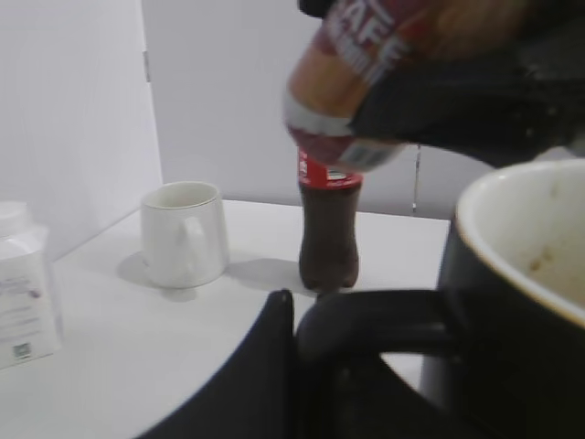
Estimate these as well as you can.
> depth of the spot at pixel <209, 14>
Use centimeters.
62 centimeters.
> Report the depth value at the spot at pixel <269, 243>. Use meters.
0.55 meters.
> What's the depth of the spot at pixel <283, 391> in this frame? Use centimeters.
7 centimeters.
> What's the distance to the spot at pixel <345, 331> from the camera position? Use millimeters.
76 millimeters.
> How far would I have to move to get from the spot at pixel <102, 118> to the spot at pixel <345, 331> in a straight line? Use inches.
23 inches.
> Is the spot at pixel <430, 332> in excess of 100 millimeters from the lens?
No.
